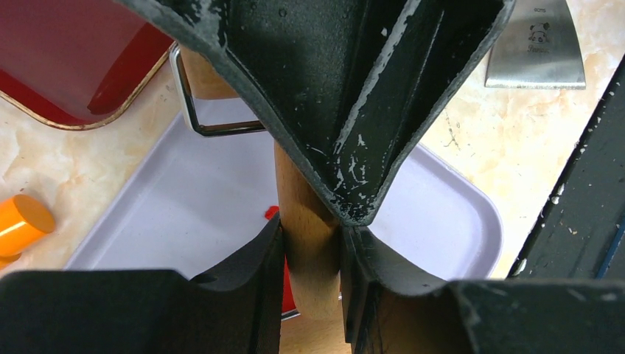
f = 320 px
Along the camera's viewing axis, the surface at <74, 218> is 18 cm out.
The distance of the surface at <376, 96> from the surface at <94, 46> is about 18 cm.
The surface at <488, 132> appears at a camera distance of 23 cm.
